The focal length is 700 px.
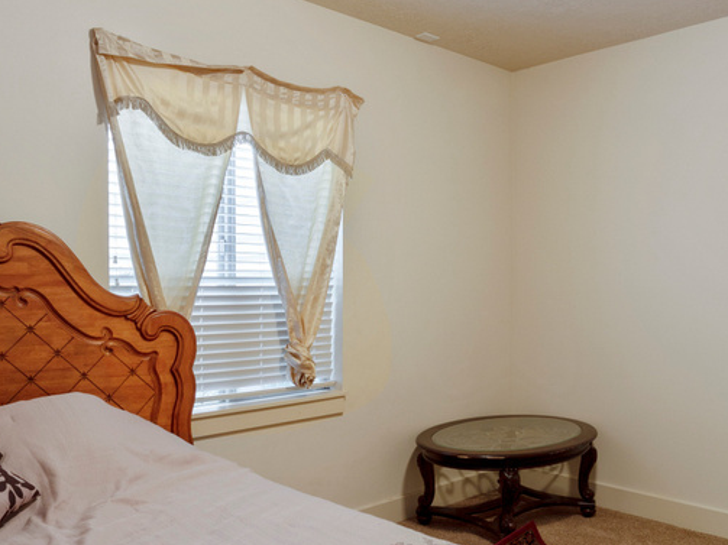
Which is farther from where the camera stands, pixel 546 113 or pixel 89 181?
pixel 546 113

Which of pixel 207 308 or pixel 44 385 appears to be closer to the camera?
pixel 44 385

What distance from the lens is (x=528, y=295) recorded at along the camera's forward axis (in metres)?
4.24

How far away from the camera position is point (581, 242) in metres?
3.95

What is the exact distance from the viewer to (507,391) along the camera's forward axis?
4.33 metres

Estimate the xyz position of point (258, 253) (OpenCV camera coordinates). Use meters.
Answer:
(-0.47, -0.09, 3.20)

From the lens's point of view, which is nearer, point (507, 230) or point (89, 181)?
point (89, 181)

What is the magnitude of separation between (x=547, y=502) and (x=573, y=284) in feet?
4.03

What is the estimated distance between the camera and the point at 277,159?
3.16 metres

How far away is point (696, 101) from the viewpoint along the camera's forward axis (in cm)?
346

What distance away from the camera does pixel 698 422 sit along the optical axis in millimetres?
3457

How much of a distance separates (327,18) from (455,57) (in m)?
0.92

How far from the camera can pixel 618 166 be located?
3782mm

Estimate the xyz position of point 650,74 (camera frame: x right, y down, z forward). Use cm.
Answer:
(154, -106, 364)

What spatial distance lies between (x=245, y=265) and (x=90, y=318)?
2.44ft

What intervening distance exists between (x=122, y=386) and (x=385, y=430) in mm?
1477

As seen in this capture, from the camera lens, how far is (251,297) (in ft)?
10.4

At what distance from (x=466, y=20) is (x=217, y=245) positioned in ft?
5.46

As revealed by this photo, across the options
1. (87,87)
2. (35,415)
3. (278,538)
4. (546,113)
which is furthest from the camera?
(546,113)

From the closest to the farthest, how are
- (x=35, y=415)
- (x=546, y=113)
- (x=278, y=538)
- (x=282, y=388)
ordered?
1. (x=278, y=538)
2. (x=35, y=415)
3. (x=282, y=388)
4. (x=546, y=113)

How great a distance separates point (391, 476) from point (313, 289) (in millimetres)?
1145

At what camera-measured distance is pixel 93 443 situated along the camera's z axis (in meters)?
2.20

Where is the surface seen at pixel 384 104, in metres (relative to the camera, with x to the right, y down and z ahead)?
(0.11, -0.88, 3.64)
